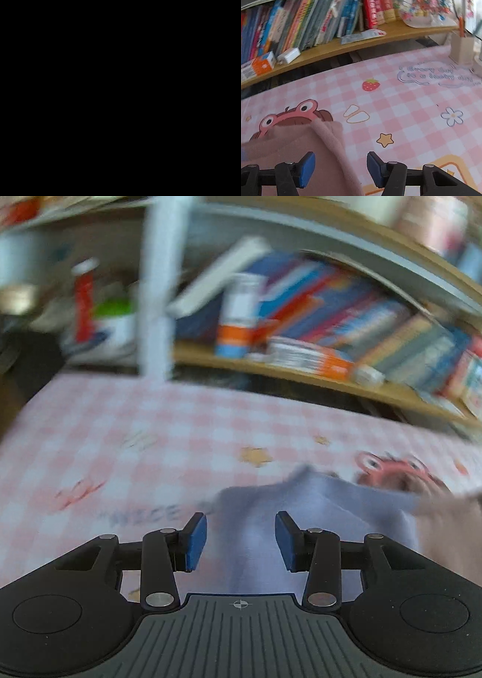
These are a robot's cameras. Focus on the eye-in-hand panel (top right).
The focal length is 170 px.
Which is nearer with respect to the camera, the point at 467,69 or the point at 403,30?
the point at 467,69

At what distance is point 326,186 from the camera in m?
0.19

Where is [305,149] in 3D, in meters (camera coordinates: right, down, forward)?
(-0.084, 0.077, 0.234)

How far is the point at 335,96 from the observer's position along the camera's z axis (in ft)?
1.15

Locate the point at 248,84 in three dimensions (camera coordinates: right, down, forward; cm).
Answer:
(-34.1, -5.1, 42.7)

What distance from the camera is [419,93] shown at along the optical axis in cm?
31.6

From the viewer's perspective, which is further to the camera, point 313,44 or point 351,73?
point 313,44

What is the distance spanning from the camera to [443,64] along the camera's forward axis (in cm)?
37.9

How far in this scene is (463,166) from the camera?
0.19 m

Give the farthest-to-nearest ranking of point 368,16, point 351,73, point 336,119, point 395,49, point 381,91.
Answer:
point 395,49
point 368,16
point 351,73
point 381,91
point 336,119

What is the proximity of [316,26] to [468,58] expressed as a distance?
421mm

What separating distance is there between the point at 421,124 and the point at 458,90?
4.95 inches

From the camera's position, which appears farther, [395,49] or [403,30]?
[395,49]

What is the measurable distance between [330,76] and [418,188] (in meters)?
0.32

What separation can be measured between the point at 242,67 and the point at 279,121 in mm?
263

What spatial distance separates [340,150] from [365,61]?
0.27m

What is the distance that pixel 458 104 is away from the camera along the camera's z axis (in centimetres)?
27.8

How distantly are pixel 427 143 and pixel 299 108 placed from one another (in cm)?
26.2

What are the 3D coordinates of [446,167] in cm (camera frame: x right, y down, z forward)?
(12.1, 9.2, 19.7)

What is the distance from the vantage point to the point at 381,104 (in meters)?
0.31

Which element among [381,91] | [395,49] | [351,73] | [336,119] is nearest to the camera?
[336,119]

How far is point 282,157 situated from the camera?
0.713ft

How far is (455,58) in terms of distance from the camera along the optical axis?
0.38 meters
